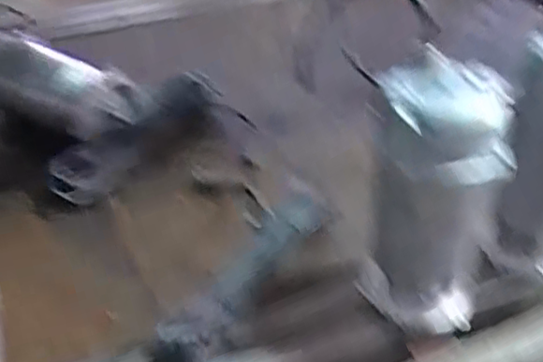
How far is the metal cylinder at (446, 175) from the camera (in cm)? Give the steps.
Opposite edges: (445, 55), (422, 336)
Actual size ≈ 31.4 cm
Size in the image = √((445 - 422)² + (336 - 55)²) = 282 px
Focal length ≈ 630 px
Depth = focal length × actual size / size in the image = 630 × 31.4 / 282 = 70.1 cm
